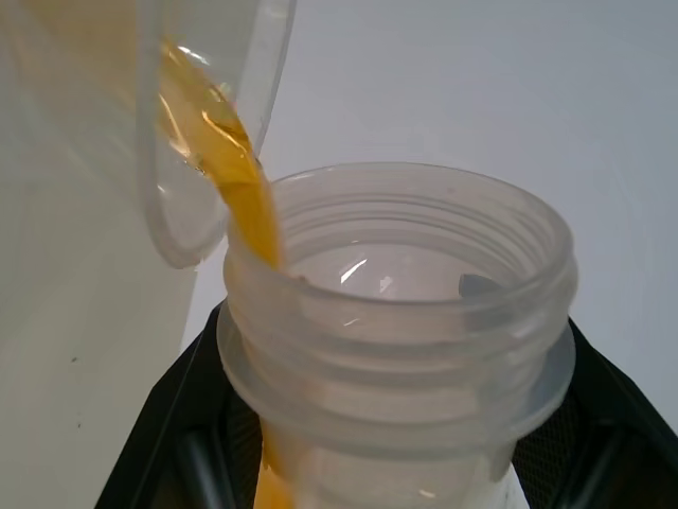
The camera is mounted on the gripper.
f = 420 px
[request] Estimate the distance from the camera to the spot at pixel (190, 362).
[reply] Roughly 0.069 metres from the viewpoint.
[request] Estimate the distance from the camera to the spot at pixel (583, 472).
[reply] Roughly 0.067 metres from the viewpoint.
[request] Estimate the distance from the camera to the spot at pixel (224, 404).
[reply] Roughly 0.065 metres from the viewpoint.
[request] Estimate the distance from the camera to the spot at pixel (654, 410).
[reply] Roughly 0.068 metres from the viewpoint.
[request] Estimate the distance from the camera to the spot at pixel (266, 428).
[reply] Roughly 0.070 metres from the viewpoint.
